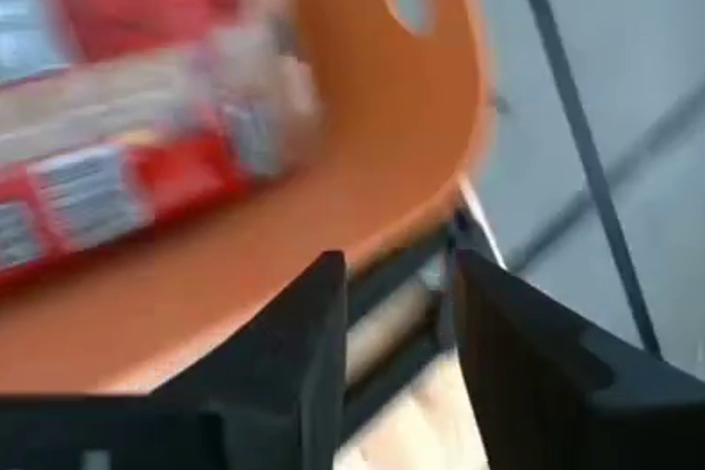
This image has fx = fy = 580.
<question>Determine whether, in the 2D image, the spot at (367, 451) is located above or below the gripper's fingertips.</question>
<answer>Below</answer>
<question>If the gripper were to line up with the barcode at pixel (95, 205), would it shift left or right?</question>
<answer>Left</answer>
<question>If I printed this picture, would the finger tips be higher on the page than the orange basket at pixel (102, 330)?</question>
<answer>Yes</answer>
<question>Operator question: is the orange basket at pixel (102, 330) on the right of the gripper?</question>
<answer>No</answer>
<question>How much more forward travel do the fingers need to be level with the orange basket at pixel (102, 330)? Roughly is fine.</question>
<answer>About 7 cm</answer>
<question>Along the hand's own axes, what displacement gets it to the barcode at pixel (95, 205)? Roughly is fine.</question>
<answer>11 cm to the left; 4 cm down; 12 cm forward</answer>
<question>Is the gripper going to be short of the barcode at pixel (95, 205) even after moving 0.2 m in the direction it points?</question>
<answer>No</answer>
